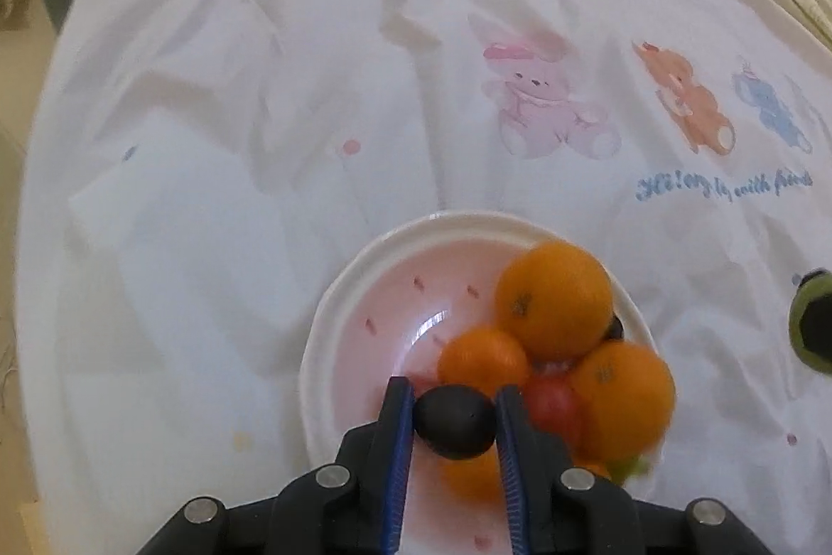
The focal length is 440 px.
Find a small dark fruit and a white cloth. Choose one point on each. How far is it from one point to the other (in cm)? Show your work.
Small dark fruit: at (456, 423), depth ≈ 11.1 cm
White cloth: at (252, 77), depth ≈ 24.5 cm
Difference in the image plane ≈ 21.8 cm
Depth difference = 24.5 - 11.1 = 13.4 cm
Straight-line distance = √(difference in the image plane² + depth difference²) = √(21.8² + 13.4²) = 25.6 cm
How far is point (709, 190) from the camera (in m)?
0.29
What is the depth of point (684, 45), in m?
0.39
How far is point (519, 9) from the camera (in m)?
0.34
